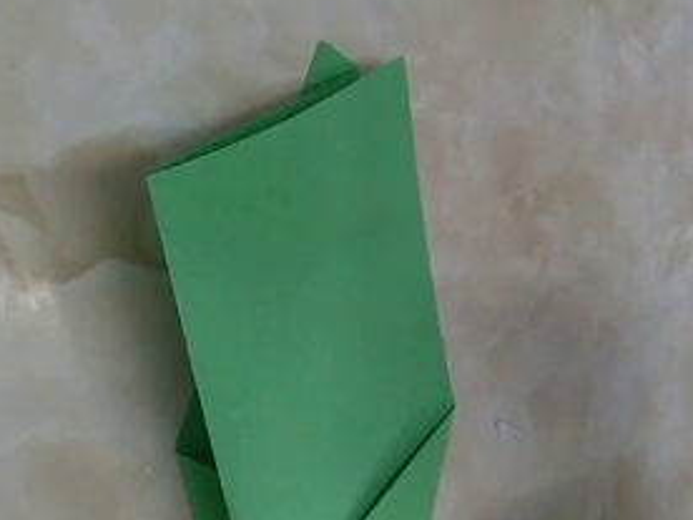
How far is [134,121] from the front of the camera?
193mm

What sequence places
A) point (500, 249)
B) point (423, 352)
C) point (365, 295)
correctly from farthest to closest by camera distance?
point (500, 249), point (423, 352), point (365, 295)

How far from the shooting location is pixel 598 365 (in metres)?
0.344

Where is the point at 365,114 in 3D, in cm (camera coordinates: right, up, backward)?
(0.4, 3.5, -23.9)

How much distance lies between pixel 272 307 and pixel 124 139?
48mm

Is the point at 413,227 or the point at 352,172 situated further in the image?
the point at 413,227

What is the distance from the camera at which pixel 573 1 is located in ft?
1.067

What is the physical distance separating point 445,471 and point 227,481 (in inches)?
3.62

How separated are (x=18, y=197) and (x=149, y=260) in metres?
0.031

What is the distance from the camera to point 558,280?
32.1 centimetres

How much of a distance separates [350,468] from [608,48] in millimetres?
186

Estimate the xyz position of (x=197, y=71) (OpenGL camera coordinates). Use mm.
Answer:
(-31, 39, -205)

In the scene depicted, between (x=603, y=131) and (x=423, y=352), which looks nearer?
(x=423, y=352)

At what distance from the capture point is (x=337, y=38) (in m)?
0.239

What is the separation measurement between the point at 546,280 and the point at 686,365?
0.120 metres

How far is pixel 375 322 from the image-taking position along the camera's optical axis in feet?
0.798

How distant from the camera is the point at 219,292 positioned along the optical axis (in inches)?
7.84

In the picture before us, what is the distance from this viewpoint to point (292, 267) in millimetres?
217

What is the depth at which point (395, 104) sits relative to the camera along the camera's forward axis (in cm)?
25.1

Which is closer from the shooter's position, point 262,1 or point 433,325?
point 262,1

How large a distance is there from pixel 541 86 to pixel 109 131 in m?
0.164

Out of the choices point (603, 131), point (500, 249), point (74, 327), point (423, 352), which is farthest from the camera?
point (603, 131)

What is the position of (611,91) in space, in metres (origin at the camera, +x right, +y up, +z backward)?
(0.092, 0.058, -0.347)
